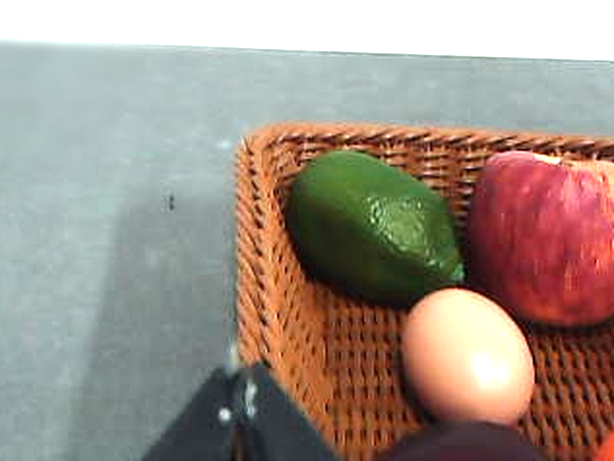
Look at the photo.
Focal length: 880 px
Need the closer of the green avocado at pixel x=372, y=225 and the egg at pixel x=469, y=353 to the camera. the egg
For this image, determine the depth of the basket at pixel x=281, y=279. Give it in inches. 13 inches
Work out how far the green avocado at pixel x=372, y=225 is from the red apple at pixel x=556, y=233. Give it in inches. 3 inches
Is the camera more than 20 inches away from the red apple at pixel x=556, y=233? no
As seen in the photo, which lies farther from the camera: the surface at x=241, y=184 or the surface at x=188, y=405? the surface at x=241, y=184
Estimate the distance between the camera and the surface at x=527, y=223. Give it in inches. 14 inches
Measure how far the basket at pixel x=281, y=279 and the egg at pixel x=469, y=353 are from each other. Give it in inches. 3 inches
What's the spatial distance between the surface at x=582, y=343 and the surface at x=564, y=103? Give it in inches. 13 inches
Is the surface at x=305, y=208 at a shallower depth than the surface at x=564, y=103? yes
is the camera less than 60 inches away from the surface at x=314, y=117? yes
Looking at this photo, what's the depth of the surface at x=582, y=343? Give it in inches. 15 inches
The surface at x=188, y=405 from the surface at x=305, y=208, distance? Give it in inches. 11 inches
